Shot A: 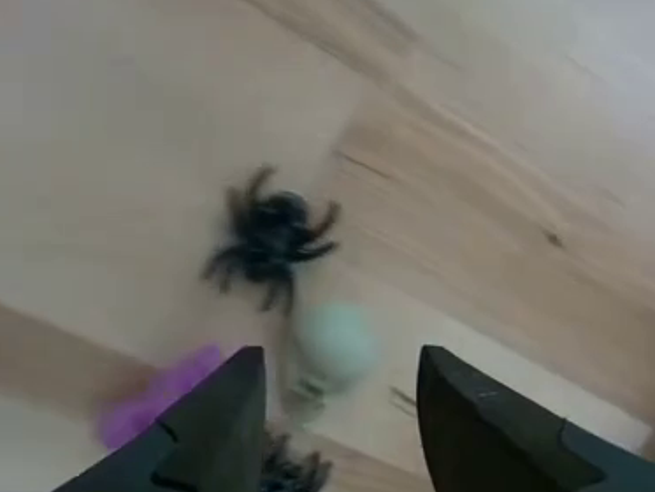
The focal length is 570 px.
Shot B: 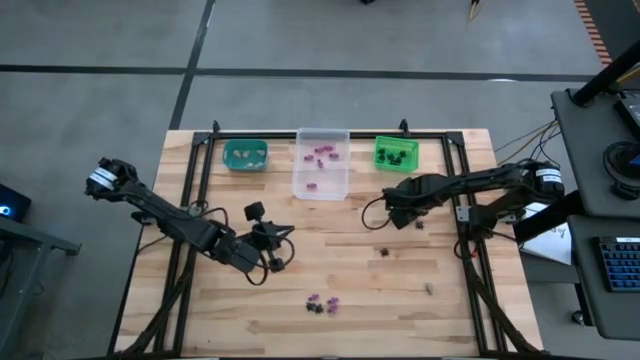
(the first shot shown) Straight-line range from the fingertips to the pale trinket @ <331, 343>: 38mm.
